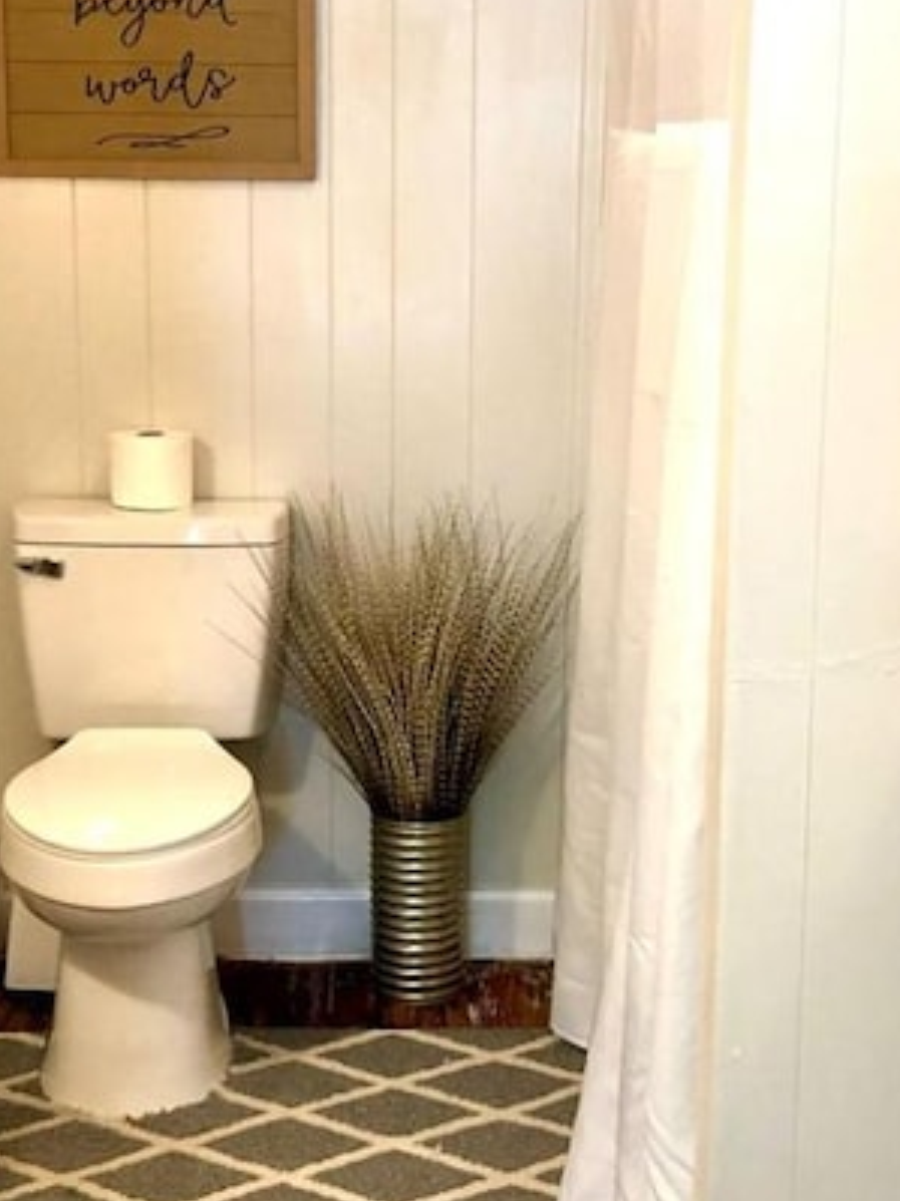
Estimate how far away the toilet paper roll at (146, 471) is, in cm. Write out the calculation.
Opposite edges: (108, 471), (194, 471)
Real span ~ 13.2 cm
Apparent span = 194 - 108 = 86 px
Focal length ~ 2030 px
Distance from the camera = focal length * real span / apparent span = 2030 * 13.2 / 86 = 311.6 cm
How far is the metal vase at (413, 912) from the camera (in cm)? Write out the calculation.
Opposite edges: (419, 819), (419, 1009)
Real span ~ 30.2 cm
Apparent span = 1009 - 819 = 190 px
Distance from the camera = focal length * real span / apparent span = 2030 * 30.2 / 190 = 322.7 cm
